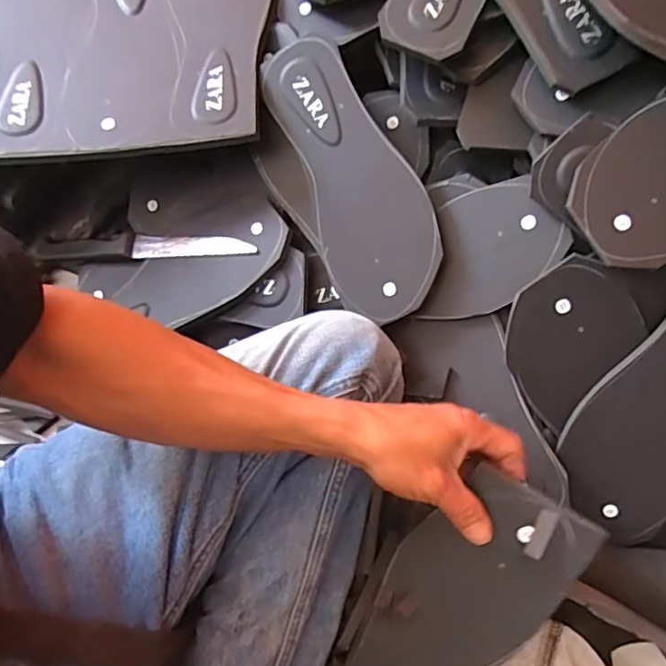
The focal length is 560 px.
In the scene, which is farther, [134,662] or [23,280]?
[134,662]

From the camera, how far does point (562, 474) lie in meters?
0.429

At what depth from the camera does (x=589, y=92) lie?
0.443 m

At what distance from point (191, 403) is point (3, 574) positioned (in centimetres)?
18.3

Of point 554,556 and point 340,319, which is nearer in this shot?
point 554,556

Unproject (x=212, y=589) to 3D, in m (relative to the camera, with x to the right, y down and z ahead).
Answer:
(-0.095, 0.204, 0.436)

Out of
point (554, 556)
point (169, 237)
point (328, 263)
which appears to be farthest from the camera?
point (169, 237)

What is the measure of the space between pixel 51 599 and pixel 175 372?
18.4cm

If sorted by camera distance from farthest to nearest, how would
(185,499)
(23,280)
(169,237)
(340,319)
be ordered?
(169,237) → (340,319) → (185,499) → (23,280)

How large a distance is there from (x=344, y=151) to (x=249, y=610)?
0.380 meters

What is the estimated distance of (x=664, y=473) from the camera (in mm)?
421

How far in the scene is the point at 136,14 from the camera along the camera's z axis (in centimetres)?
54.4

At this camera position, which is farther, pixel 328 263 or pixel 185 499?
pixel 328 263

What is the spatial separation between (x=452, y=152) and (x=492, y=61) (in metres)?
0.080

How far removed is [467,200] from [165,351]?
27.8 cm

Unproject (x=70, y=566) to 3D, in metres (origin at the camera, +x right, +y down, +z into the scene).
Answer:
(-0.182, 0.162, 0.388)

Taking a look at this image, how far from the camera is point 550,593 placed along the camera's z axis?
1.132ft

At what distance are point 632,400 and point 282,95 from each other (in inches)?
15.21

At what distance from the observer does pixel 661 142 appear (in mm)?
395

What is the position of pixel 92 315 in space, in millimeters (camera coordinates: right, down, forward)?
(-143, -10, 343)

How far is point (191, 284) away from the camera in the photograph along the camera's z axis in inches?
21.23

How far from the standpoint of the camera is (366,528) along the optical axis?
460 millimetres

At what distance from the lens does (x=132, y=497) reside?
0.407 metres
